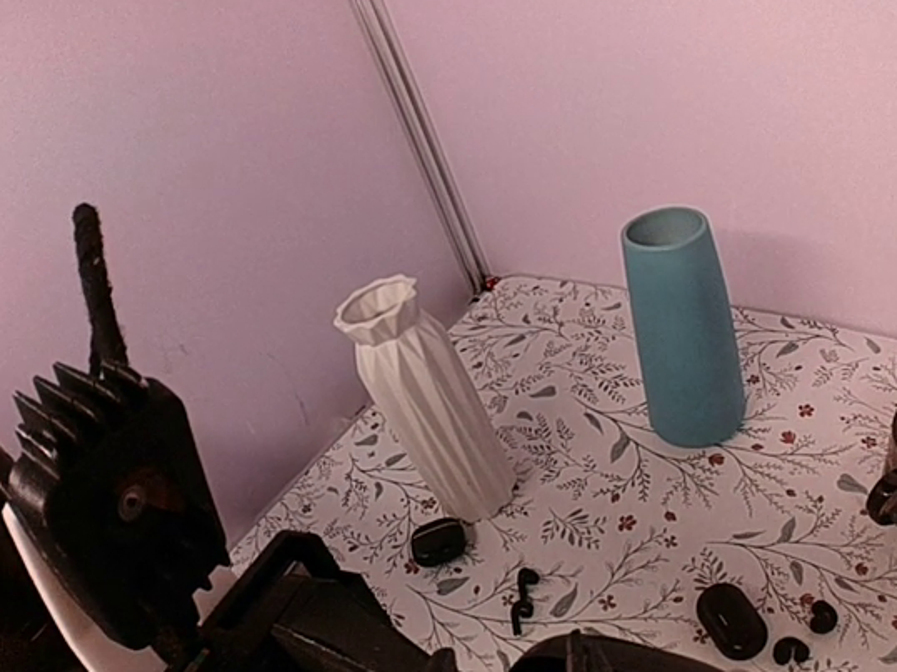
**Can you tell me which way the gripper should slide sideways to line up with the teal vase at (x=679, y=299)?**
right

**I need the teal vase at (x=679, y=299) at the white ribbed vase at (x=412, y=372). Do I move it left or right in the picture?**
left

